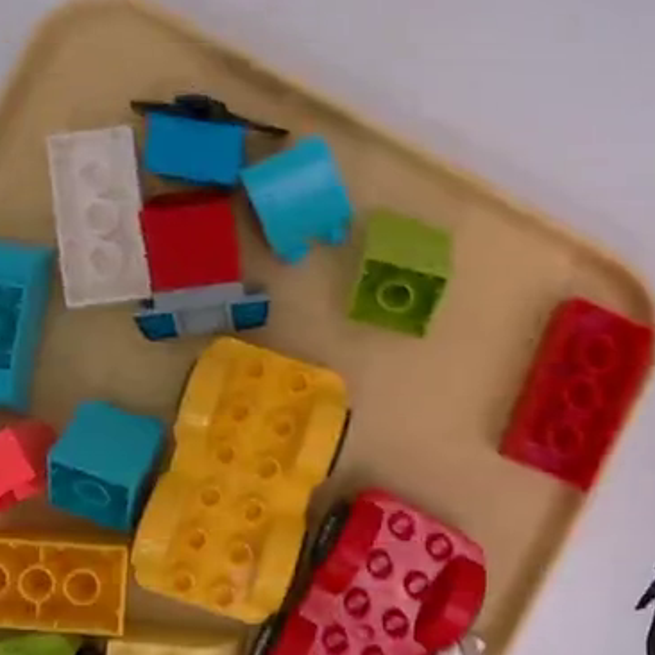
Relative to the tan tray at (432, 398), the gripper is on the left.
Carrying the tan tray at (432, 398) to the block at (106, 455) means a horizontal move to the left in the frame.
